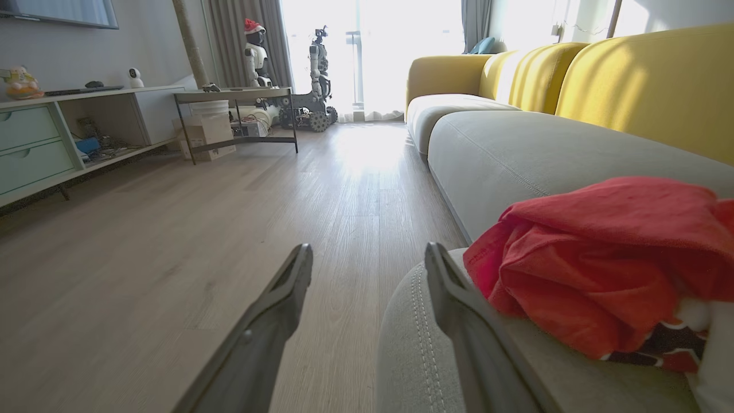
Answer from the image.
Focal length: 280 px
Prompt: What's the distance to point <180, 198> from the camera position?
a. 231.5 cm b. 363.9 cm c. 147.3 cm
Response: c

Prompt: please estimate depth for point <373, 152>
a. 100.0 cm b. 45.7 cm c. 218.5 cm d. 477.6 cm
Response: c

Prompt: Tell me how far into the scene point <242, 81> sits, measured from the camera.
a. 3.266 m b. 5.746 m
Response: a

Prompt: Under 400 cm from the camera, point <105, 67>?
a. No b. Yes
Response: b

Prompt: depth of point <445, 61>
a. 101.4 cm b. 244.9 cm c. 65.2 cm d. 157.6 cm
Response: b

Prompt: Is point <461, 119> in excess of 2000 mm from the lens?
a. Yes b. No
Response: b

